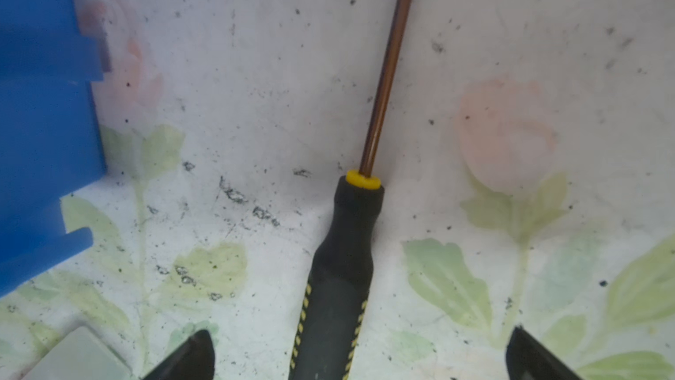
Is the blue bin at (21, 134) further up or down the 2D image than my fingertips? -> up
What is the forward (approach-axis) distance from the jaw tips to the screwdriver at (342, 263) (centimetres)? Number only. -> 2.3
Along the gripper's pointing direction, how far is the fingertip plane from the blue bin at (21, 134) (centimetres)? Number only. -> 3.2
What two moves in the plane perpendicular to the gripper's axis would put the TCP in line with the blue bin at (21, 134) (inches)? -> 4.6 left / 2.1 up
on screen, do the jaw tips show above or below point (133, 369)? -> above
